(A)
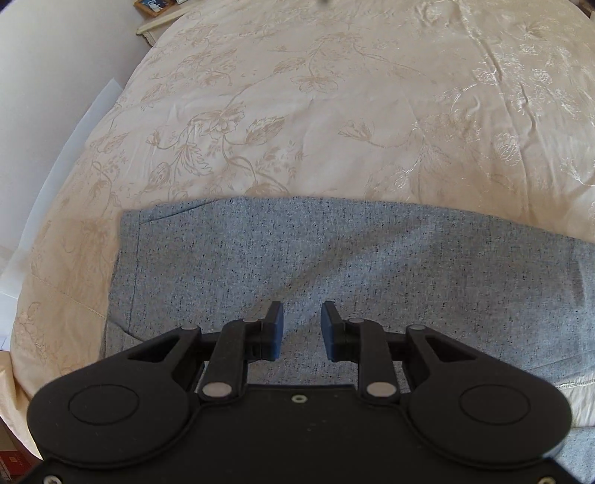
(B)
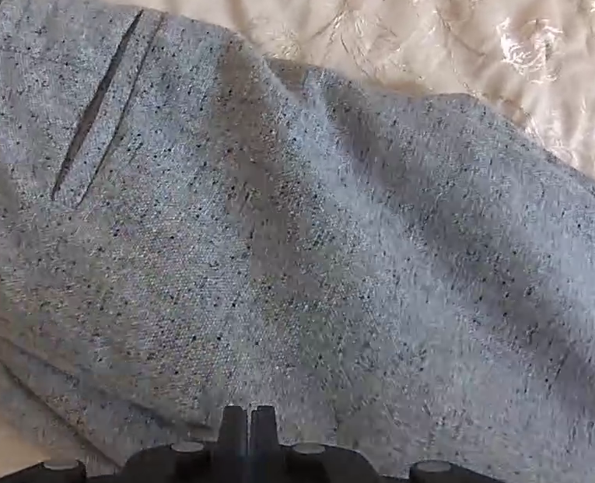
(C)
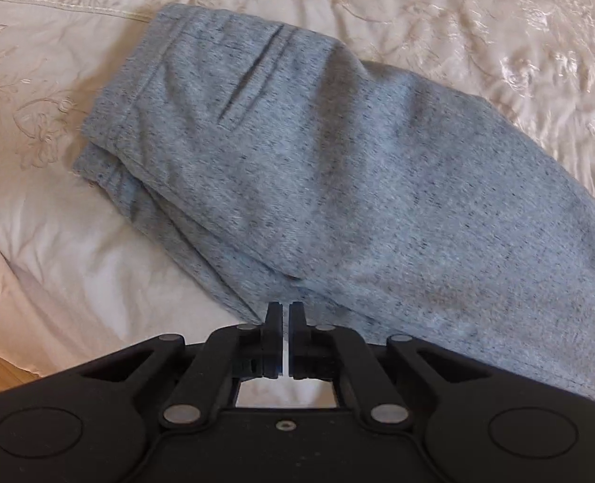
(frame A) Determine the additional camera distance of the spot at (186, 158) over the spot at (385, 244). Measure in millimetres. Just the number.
139

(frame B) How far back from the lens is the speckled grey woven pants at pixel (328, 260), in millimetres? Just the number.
244

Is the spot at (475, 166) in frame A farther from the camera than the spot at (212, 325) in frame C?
Yes.

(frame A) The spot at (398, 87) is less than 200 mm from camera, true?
No.

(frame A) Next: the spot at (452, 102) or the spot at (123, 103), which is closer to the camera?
spot at (452, 102)

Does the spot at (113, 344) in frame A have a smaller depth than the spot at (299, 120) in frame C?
No.

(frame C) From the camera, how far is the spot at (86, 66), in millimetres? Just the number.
253

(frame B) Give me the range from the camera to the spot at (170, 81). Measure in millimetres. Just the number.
249

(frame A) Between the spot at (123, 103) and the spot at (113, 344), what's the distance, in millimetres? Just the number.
586

